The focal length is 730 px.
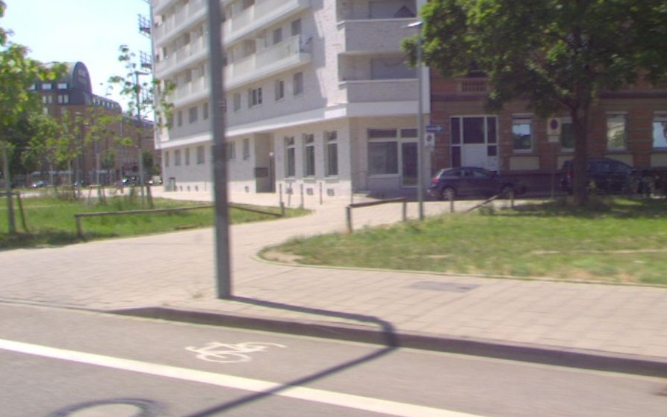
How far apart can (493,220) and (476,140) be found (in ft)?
59.9

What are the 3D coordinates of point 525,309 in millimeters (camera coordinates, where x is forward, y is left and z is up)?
(7595, -2035, -1034)

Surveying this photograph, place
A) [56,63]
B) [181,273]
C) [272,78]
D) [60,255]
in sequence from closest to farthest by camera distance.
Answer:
[181,273], [60,255], [56,63], [272,78]

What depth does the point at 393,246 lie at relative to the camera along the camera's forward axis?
43.7 ft

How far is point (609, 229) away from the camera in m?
14.5

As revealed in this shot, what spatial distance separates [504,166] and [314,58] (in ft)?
37.2

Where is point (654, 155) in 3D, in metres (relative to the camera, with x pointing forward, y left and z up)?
(34.82, -15.99, 2.51)

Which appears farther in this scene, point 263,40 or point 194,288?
point 263,40

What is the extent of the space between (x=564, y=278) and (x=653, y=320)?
2.32 m

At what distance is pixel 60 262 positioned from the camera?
44.7 feet

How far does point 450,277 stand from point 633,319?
315 centimetres

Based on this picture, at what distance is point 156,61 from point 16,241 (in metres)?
54.5

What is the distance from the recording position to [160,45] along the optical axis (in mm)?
66689

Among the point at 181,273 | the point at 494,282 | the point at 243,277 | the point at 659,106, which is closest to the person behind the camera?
the point at 494,282

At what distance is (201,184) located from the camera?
6025 centimetres

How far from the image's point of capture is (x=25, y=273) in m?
12.6

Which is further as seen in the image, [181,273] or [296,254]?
[296,254]

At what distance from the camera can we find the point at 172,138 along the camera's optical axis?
6636 centimetres

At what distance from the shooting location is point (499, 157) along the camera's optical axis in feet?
114

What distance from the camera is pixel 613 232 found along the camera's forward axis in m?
13.6

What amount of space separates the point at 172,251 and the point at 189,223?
7.22 metres

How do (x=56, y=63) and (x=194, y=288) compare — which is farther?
(x=56, y=63)

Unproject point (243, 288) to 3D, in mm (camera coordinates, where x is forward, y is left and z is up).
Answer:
(9938, 1160, -1007)
